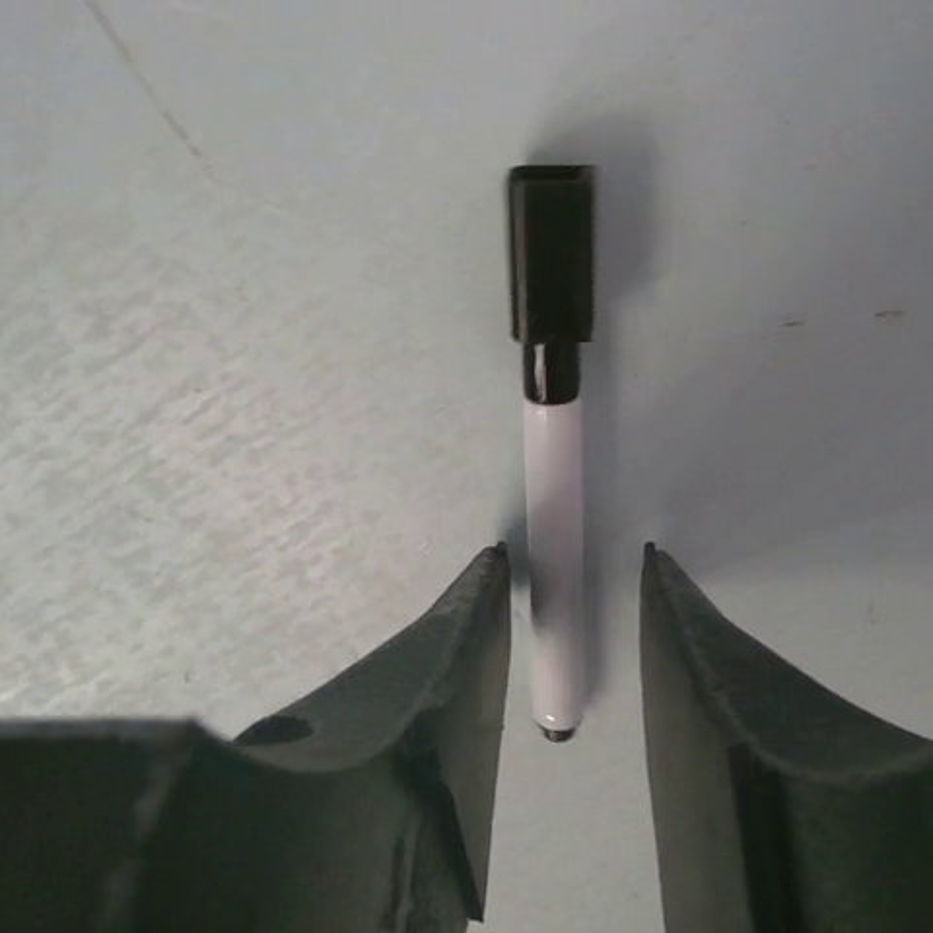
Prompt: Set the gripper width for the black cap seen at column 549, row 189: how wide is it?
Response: 12 millimeters.

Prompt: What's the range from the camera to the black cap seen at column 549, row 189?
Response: 112 millimeters.

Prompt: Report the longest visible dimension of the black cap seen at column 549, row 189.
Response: 24 millimeters.

